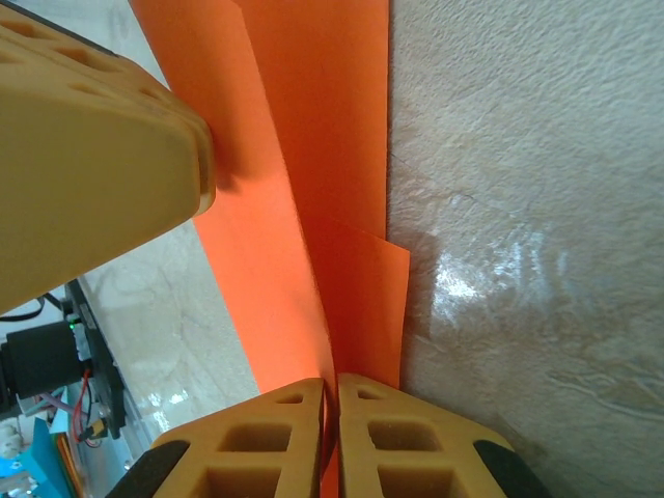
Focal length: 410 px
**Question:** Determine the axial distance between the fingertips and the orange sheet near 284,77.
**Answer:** 0.011 m

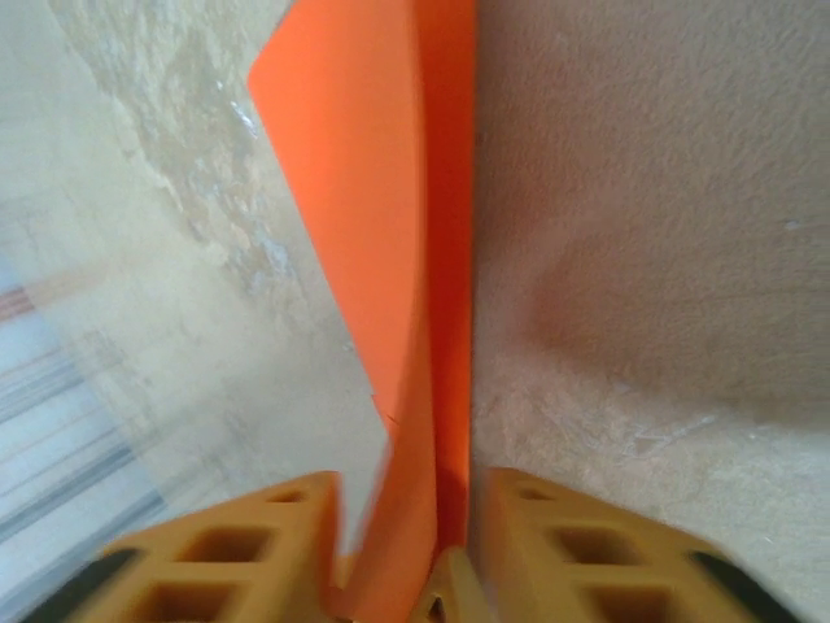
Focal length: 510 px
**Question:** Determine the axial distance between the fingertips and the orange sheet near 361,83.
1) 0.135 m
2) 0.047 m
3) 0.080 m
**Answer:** 2

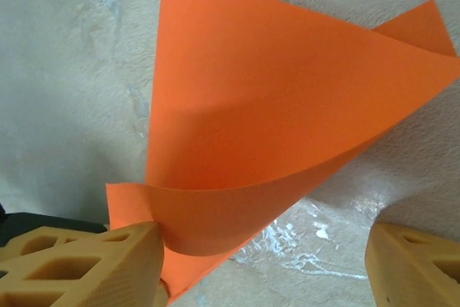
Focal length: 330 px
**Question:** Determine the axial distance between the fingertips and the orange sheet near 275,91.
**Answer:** 0.017 m

